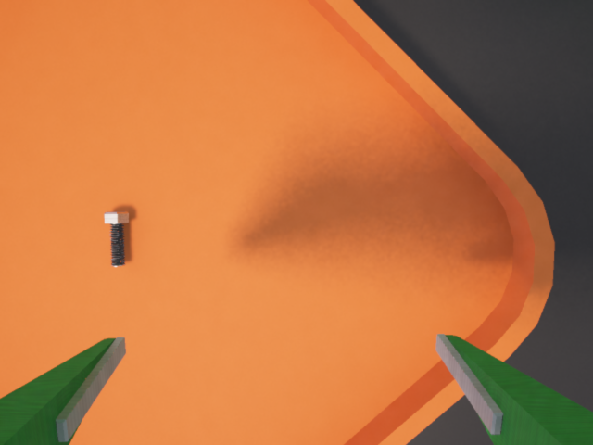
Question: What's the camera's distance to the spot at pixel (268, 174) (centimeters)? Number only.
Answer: 19

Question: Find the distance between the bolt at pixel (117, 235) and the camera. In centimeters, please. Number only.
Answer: 19

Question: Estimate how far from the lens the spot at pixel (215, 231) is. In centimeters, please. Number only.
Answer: 20

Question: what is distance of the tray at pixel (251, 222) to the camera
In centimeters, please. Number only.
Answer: 19

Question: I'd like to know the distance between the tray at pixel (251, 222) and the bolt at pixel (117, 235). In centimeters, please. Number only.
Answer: 6

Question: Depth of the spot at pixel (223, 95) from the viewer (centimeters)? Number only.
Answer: 19

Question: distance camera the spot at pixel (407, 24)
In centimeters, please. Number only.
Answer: 18

